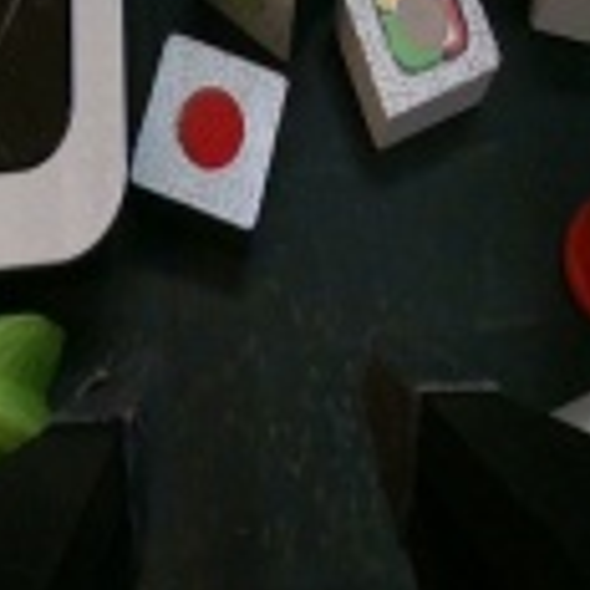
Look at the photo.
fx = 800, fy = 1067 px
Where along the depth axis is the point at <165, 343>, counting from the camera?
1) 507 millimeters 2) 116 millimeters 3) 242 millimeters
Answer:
3
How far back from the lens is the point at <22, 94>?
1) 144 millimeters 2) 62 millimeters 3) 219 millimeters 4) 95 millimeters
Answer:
3
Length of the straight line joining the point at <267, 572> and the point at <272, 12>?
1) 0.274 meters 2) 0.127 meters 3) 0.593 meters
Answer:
2
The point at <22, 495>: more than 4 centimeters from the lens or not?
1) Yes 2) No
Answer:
1
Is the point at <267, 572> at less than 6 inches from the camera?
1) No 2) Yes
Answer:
1
